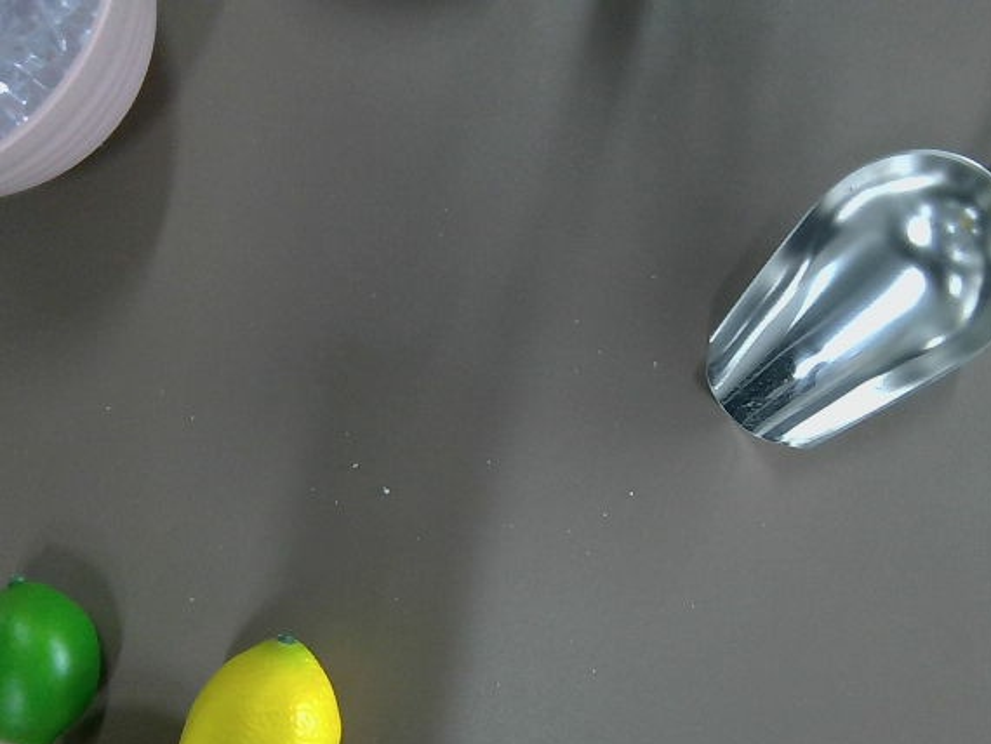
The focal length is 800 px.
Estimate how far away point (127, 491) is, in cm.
38.7
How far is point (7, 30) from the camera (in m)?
0.332
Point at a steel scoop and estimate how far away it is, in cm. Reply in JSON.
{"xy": [894, 282], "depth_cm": 36.5}
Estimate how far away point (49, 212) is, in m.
0.390
